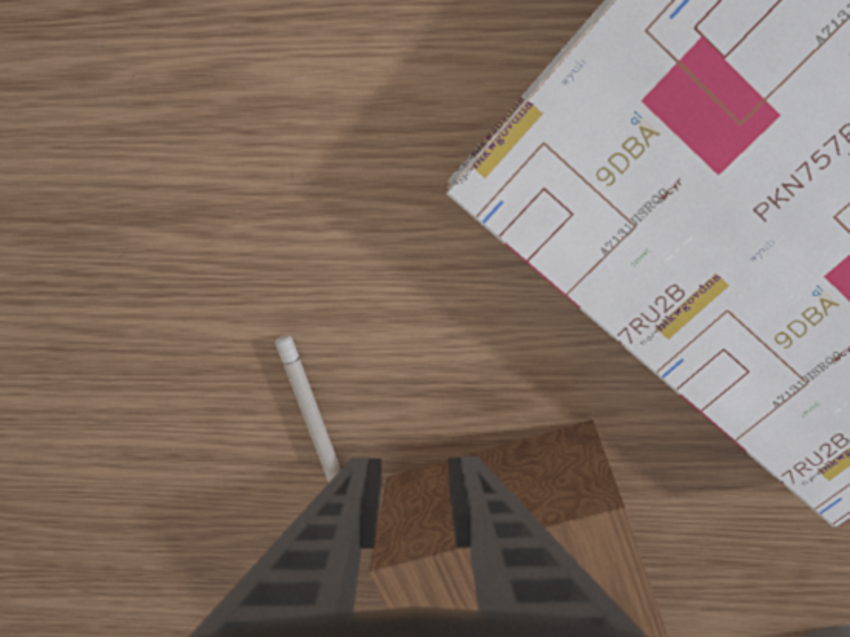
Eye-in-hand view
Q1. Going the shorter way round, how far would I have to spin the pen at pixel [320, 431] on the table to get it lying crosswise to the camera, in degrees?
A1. 75°

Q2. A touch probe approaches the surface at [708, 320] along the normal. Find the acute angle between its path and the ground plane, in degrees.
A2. 90°

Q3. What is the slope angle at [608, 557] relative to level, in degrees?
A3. 0°

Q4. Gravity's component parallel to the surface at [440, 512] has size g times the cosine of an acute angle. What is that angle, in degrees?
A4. 0°

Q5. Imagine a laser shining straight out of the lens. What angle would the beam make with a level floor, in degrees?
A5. 67°

